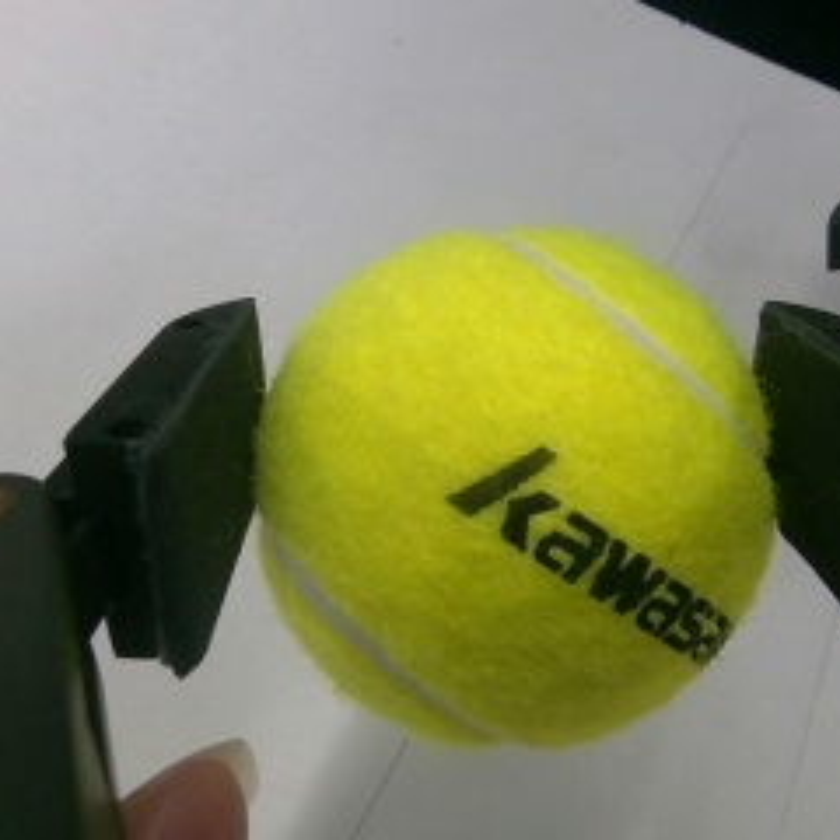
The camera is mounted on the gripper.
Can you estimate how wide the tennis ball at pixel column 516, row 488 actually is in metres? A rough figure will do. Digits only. 0.06
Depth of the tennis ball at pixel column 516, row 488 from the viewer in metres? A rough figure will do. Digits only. 0.08
